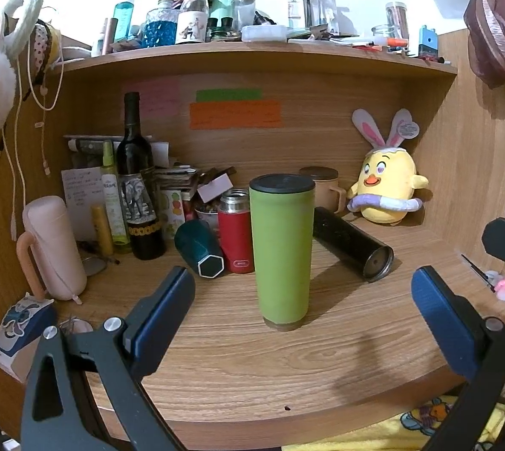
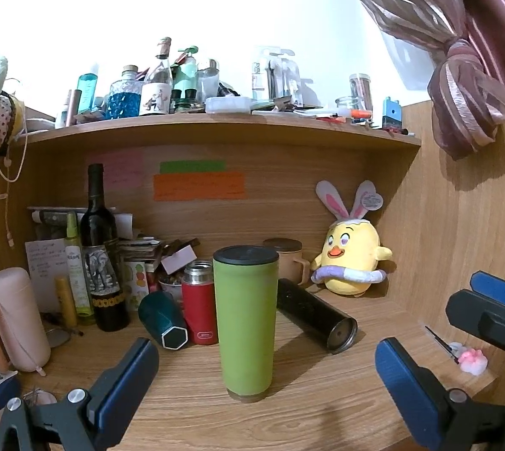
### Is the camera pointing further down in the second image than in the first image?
no

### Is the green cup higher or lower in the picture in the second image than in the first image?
lower

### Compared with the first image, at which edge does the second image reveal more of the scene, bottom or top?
top

